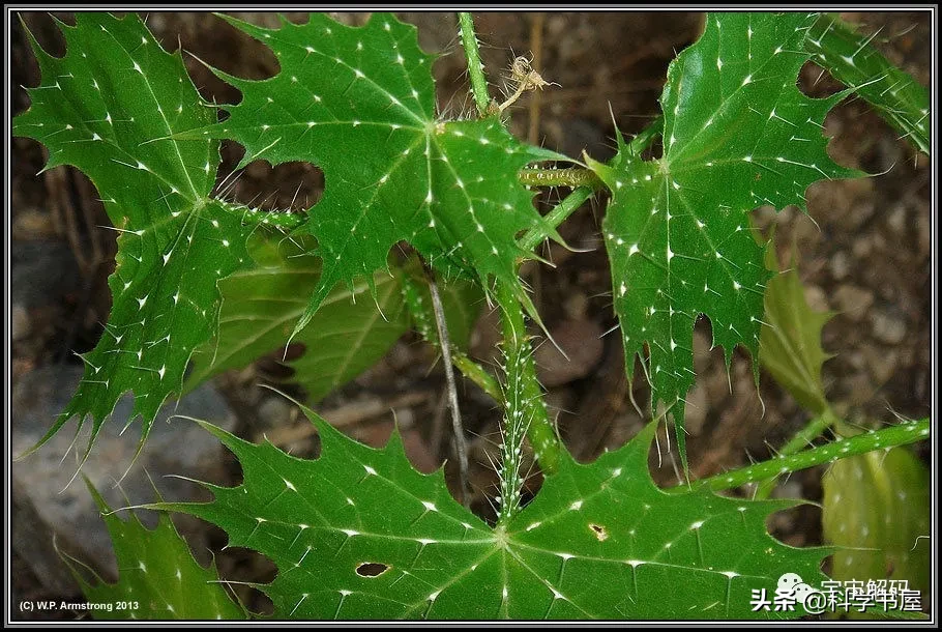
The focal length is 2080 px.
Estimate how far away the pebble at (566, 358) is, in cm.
63.6
